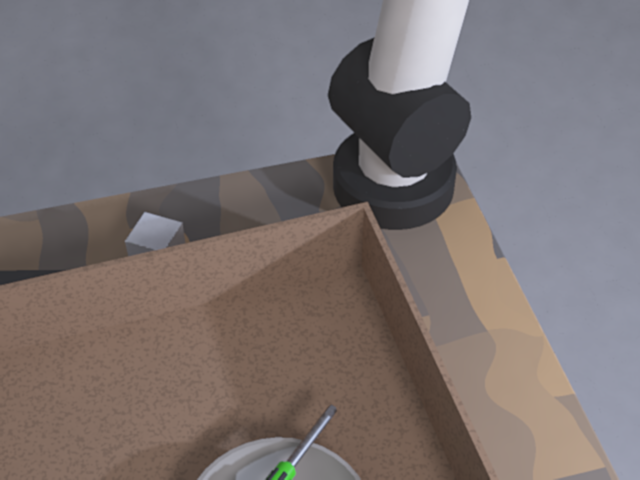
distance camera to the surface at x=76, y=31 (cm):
237
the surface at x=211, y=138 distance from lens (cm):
212
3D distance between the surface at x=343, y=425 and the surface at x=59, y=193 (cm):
135
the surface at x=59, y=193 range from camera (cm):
202
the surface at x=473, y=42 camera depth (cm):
233
